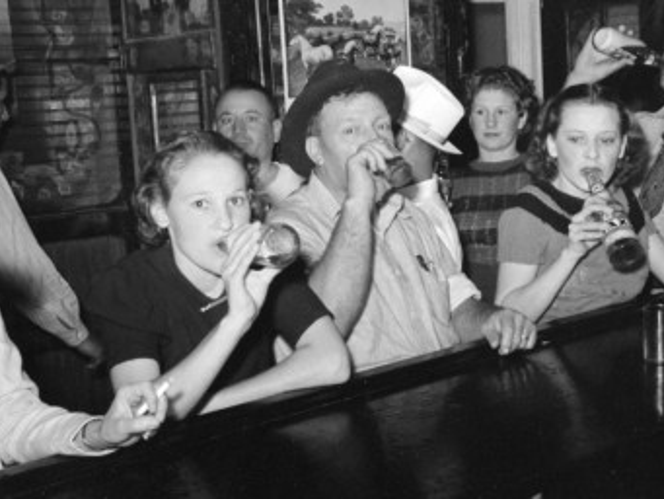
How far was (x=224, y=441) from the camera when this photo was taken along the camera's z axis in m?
1.85

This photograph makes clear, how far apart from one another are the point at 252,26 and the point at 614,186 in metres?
1.84

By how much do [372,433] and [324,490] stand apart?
0.26m

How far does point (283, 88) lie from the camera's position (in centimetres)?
422

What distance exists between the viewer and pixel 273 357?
2353mm

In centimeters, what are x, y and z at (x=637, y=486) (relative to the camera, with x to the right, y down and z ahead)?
(74, 57, 245)

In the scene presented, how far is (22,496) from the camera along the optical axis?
163 cm

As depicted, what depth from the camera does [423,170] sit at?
11.4 ft

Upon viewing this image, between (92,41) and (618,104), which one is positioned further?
(92,41)

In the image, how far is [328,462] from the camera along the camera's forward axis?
1.73 metres

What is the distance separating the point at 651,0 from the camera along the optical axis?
193 inches

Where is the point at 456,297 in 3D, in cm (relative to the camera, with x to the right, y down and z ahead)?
(34, 13, 277)

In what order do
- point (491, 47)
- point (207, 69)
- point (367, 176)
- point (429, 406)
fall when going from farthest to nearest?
point (491, 47) → point (207, 69) → point (367, 176) → point (429, 406)

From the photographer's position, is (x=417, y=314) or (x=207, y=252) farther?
(x=417, y=314)

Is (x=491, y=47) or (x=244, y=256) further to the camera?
(x=491, y=47)

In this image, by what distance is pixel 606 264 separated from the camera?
9.25 feet

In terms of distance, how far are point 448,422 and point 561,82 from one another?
3.72 m

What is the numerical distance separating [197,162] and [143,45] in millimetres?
2742

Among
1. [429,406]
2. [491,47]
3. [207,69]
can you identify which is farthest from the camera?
[491,47]

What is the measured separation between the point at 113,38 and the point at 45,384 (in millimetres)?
1665

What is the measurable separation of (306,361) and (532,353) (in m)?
0.58

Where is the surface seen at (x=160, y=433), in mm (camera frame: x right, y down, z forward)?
(-302, 325, 1812)

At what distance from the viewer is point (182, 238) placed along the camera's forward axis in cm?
214
